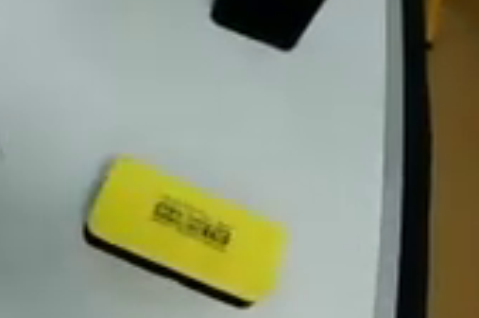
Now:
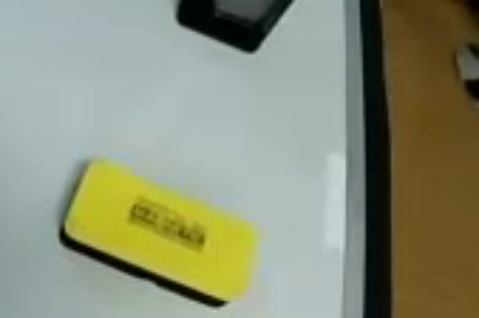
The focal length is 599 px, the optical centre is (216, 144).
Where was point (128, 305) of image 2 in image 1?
[153, 304]
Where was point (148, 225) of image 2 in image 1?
[172, 224]
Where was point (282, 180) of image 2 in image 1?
[315, 180]
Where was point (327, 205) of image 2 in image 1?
[361, 206]
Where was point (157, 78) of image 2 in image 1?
[190, 77]
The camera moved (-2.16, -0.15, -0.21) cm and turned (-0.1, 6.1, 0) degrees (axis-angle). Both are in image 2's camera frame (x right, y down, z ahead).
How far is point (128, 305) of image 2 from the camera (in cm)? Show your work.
Same point in image 1: (153, 304)
Lens distortion: too large to triangulate
Depth ≈ 32.8 cm
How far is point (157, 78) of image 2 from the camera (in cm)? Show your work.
Same point in image 1: (190, 77)
Lens distortion: small
Without the rotation = (190, 77) rotated by (0.1, -6.1, 0) degrees = (126, 75)
Parallax in x = 126 − 157 = -31 px
Pixels from centre = 126 − 216 = -90 px
Depth = (focal length × move right − pixels from centre × move ahead) / parallax = (599 × (-2.16) − (-90) × (-0.21)) / (-31) = (-1293.84 − 18.9) / (-31) = -1312.74 / (-31) = 42.3 cm
